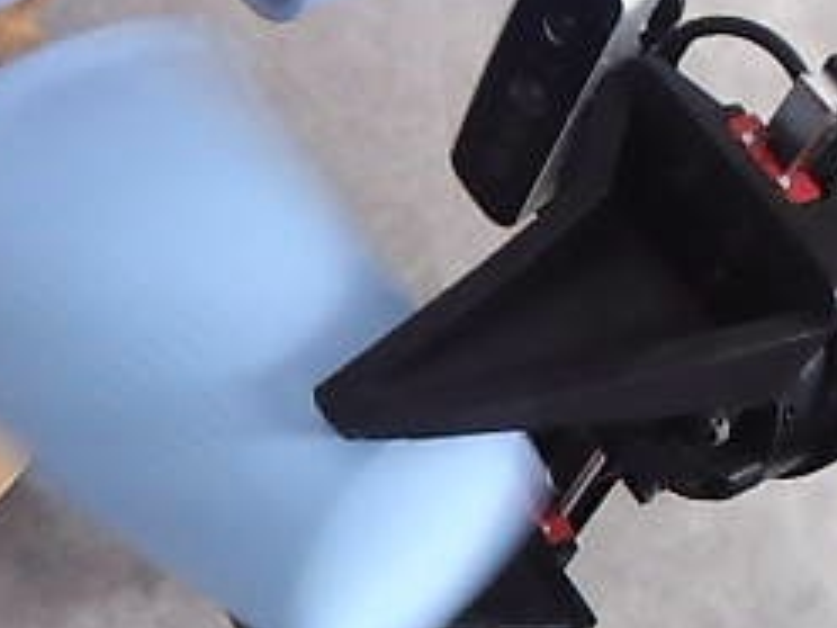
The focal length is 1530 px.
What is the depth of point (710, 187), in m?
0.261
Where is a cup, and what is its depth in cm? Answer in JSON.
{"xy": [106, 251], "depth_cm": 25.2}
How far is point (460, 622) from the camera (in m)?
0.282
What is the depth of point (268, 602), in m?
0.257
